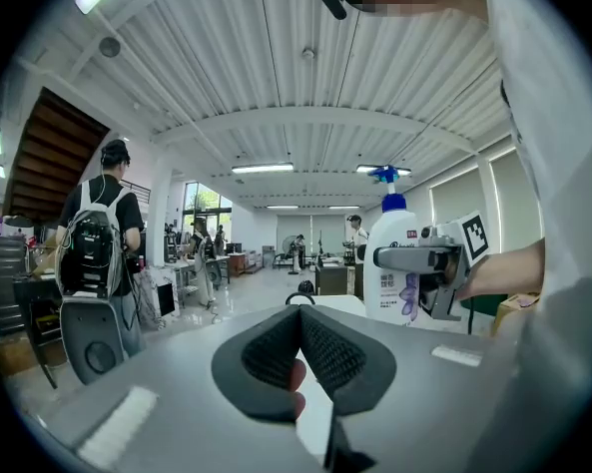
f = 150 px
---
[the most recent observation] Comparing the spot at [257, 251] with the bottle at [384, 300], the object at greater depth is the spot at [257, 251].
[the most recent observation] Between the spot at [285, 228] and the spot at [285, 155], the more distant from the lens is the spot at [285, 228].
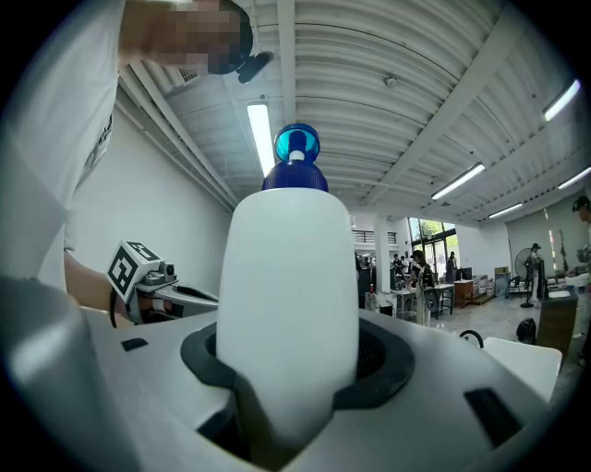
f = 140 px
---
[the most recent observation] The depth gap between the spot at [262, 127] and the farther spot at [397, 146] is 1.2 feet.
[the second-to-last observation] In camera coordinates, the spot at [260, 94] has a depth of 4.3 feet.
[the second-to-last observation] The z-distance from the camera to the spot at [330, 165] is 9.9 feet.
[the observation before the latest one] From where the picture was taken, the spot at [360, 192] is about 14.7 feet away.
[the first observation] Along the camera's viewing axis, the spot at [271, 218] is 15.5 feet out.
